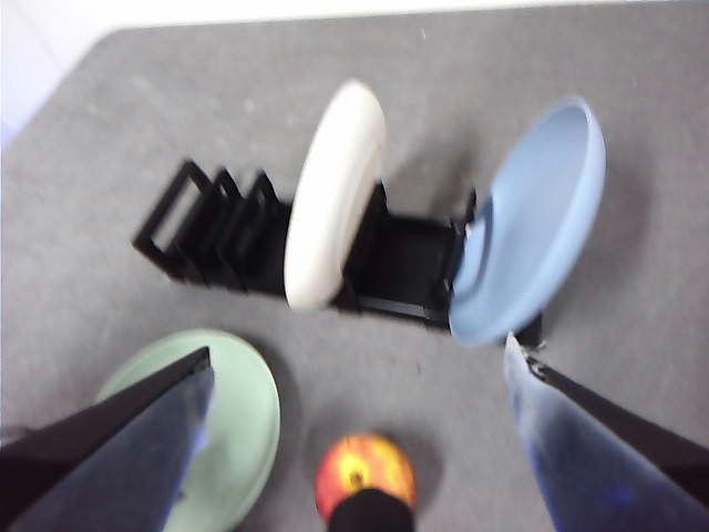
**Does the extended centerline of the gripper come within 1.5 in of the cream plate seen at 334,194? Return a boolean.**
true

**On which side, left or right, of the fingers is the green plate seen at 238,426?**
left

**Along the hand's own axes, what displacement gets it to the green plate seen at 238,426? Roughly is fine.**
11 cm to the left / 23 cm down / 26 cm forward

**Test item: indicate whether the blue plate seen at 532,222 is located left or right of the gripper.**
right

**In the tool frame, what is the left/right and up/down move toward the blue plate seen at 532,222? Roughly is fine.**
14 cm to the right / 4 cm down

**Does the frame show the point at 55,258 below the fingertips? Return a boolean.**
false

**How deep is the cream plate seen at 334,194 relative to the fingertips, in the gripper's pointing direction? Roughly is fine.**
22 cm

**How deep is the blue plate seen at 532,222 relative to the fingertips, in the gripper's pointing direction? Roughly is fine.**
27 cm

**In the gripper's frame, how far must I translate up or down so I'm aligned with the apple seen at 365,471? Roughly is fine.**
20 cm down

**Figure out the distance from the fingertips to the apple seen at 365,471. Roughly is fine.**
26 cm

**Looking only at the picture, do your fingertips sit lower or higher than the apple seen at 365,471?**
higher

